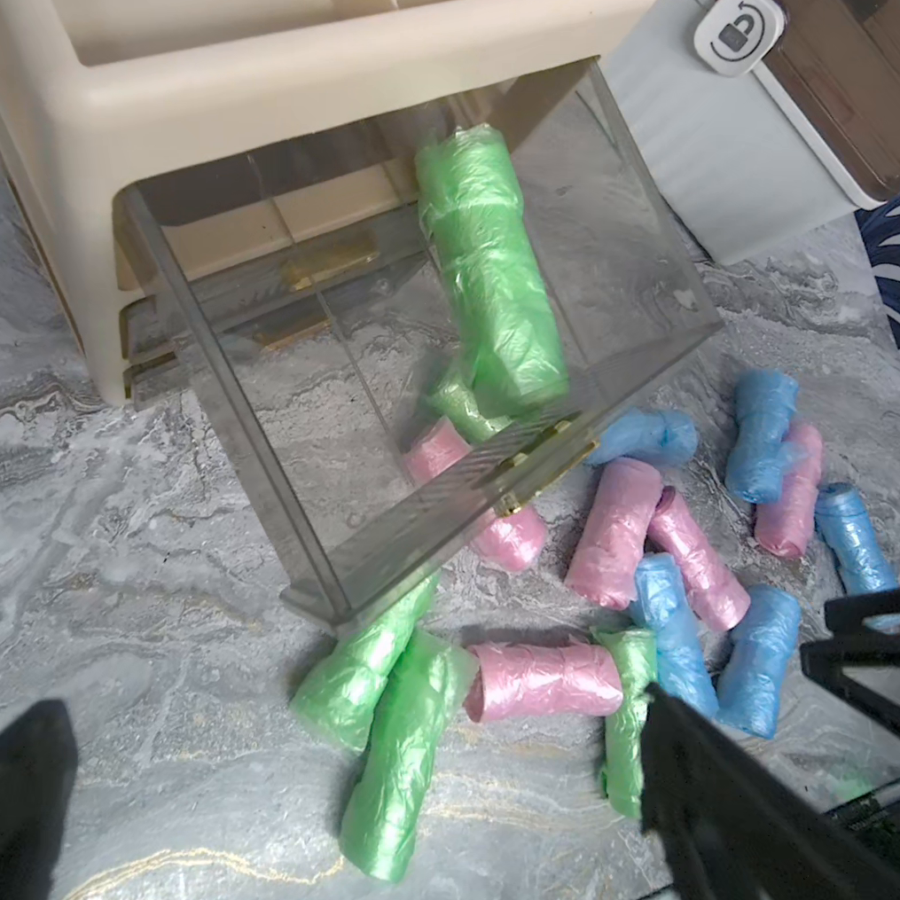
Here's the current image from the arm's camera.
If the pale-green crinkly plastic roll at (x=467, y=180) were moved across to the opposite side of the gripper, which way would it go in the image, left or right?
Left
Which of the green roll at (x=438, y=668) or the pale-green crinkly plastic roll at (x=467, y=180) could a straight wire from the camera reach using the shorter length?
The pale-green crinkly plastic roll
